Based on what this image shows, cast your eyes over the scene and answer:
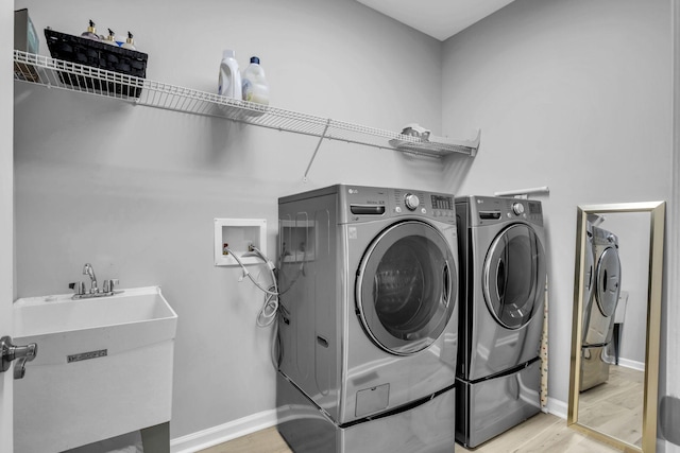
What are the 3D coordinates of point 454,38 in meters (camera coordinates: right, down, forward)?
(0.95, -1.57, 2.82)

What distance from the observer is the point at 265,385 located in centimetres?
199

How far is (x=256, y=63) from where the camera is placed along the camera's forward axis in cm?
172

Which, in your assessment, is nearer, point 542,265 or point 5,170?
point 5,170

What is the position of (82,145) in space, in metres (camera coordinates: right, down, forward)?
(-1.16, -0.36, 1.52)

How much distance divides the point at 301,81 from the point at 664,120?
1.99 metres

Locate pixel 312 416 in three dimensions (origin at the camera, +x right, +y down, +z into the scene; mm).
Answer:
(-129, 905, 1609)

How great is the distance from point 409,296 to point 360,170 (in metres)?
1.10

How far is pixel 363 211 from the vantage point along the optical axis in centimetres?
145

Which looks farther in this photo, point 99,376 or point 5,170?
point 99,376

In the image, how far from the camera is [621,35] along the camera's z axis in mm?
1891

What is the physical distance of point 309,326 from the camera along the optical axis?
165cm

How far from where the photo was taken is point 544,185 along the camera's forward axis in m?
2.22

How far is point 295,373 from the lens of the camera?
178cm

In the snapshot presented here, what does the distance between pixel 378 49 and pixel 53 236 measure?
2.31 m

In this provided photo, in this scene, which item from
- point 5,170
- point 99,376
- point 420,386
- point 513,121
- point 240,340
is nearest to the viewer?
point 5,170

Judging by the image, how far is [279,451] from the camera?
1782mm

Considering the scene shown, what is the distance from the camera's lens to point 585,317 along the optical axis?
6.53ft

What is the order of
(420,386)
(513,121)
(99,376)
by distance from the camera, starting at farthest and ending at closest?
1. (513,121)
2. (420,386)
3. (99,376)

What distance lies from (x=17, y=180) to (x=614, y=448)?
10.3 feet

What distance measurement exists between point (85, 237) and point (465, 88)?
2.72 meters

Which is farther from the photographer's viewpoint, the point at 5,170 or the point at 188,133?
the point at 188,133

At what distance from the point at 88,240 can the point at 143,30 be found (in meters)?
1.04
